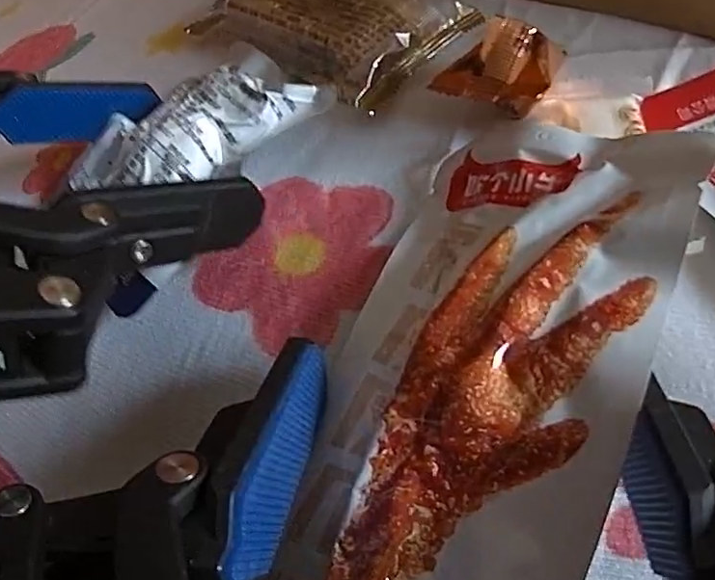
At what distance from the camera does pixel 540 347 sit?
0.299ft

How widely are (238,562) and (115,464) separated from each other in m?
0.068

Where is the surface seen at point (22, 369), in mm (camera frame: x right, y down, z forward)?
(-53, 14, 83)

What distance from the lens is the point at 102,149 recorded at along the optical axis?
16.0 centimetres

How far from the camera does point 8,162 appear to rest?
20.1cm

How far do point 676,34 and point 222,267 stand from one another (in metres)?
0.173

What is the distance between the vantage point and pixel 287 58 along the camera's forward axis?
0.190m

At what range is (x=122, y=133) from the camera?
159mm

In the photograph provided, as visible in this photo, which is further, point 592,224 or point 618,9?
point 618,9

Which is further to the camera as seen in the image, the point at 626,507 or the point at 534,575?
the point at 626,507

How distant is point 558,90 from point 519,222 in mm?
81

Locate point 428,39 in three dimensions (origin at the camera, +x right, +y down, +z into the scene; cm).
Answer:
(2.1, -7.7, 17.1)

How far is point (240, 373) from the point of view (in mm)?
135

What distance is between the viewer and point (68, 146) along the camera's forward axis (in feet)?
0.644

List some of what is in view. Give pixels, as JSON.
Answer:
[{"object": "long clear chicken-foot packet", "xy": [497, 412]}]

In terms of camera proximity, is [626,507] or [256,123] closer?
[626,507]

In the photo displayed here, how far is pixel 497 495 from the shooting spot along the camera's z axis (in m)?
0.084

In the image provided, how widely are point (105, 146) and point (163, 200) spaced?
57mm
